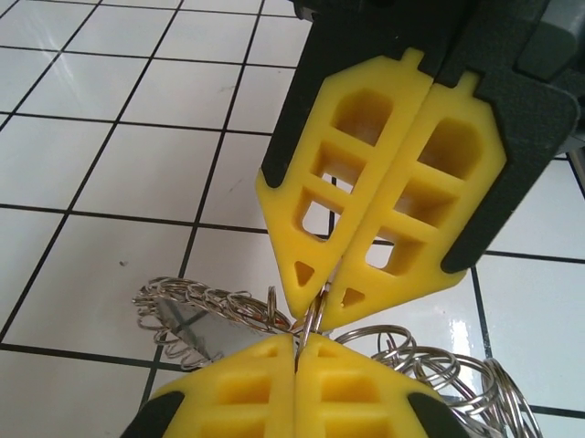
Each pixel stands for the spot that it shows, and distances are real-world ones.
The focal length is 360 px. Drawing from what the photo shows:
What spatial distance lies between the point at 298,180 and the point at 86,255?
0.230 meters

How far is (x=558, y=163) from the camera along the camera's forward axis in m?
0.305

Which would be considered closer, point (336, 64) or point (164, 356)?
point (336, 64)

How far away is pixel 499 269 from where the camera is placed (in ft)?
0.824

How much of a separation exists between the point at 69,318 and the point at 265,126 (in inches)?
8.43

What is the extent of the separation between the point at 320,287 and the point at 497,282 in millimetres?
210

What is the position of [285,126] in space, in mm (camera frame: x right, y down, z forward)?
(-1, -21, 79)

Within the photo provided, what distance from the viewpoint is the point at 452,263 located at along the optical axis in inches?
3.05

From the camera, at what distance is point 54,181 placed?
11.46 inches

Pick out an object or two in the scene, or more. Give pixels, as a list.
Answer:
- keyring (316, 312)

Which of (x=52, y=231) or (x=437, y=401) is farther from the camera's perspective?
(x=52, y=231)

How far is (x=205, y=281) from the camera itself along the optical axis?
24.5 cm

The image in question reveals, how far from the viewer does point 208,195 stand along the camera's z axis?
28.4cm

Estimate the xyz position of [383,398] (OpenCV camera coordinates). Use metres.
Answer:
(0.016, 0.031, 0.064)

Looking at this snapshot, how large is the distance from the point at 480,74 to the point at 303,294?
60mm

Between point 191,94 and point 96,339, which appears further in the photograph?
point 191,94

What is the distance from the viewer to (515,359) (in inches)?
8.60

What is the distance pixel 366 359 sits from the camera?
0.077m
